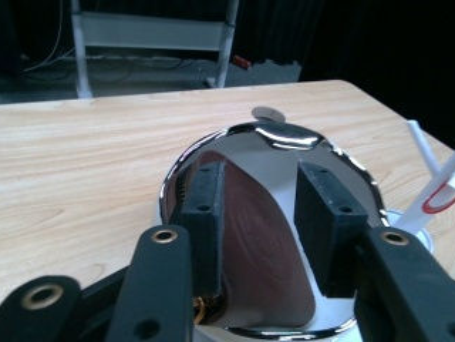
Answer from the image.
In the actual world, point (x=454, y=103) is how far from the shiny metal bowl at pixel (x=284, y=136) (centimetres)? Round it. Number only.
113

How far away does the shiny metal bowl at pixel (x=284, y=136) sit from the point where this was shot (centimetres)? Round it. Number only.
17

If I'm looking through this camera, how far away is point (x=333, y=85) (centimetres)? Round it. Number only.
58

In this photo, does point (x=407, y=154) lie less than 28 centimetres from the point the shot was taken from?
no

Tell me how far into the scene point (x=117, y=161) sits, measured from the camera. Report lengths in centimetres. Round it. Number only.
30

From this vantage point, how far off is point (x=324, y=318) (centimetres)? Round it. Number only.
15

